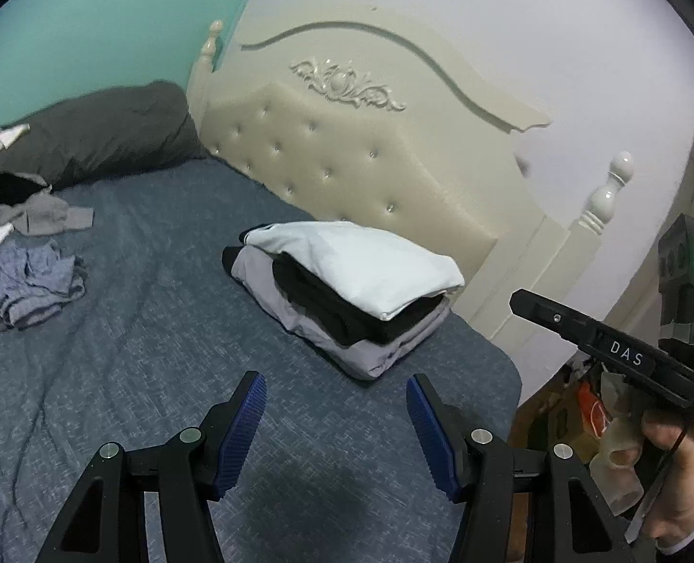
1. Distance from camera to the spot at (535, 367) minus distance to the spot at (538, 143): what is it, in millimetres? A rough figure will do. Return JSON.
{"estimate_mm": 249}
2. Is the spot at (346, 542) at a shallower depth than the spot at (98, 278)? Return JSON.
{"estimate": true}
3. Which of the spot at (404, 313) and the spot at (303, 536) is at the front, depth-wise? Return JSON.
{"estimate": "spot at (303, 536)"}
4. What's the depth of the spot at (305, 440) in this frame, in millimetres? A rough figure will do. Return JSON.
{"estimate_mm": 342}
